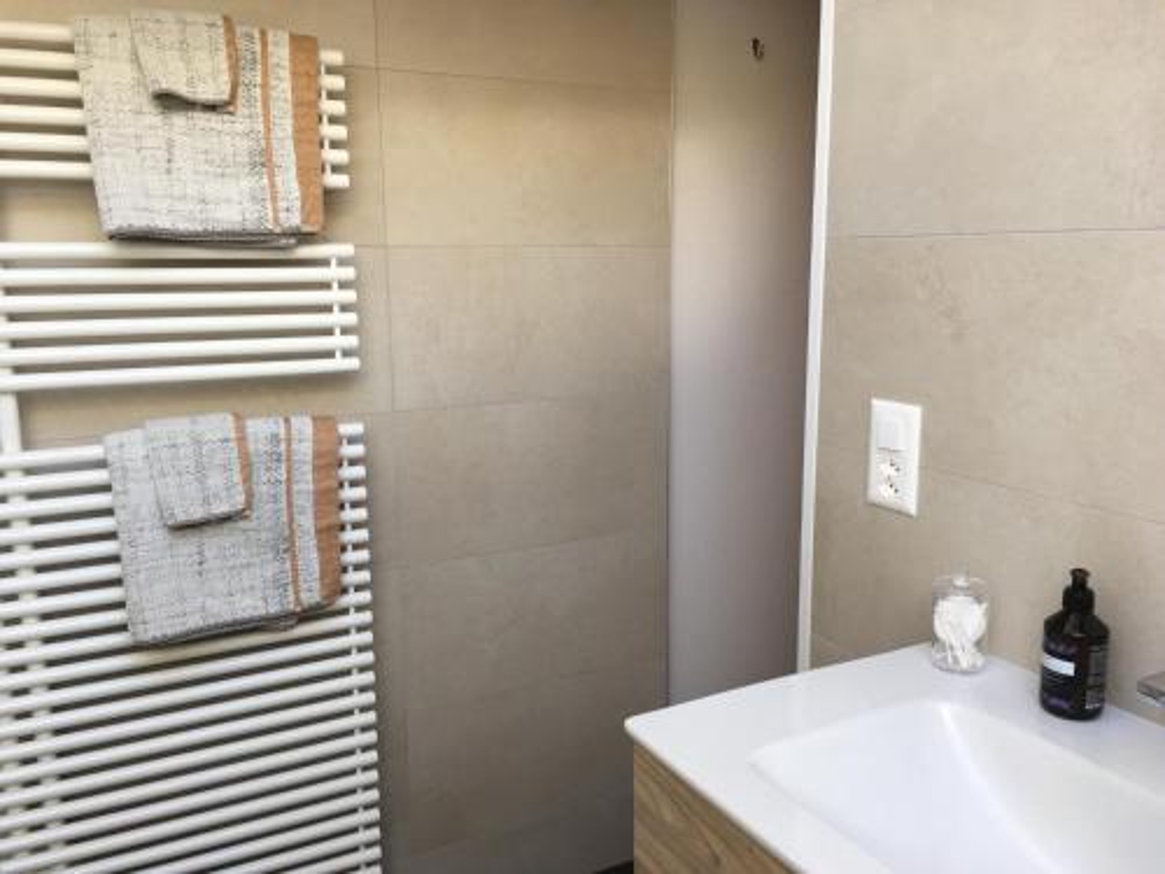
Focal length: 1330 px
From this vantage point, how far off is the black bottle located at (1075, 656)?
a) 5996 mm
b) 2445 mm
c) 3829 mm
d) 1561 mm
d
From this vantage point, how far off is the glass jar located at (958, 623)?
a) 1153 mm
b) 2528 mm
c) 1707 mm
c
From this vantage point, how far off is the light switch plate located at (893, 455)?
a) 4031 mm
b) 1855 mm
b
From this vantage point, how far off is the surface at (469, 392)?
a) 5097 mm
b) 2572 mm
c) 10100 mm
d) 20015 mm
b
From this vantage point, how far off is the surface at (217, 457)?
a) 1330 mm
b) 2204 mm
b
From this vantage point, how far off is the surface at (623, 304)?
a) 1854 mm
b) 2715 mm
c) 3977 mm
b
